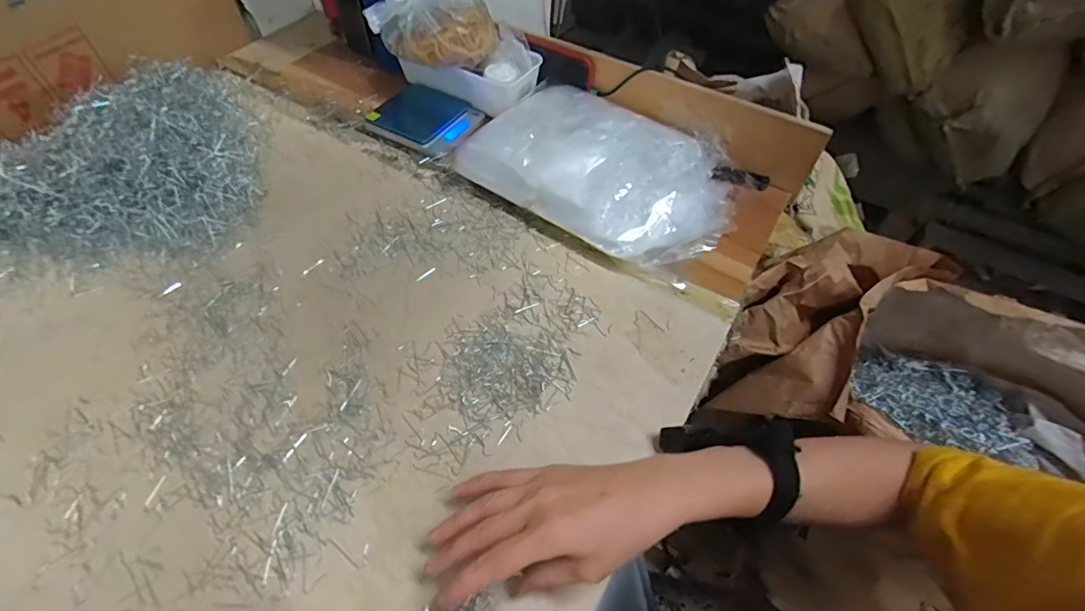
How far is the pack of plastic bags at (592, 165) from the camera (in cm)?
58.1
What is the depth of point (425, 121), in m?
0.643
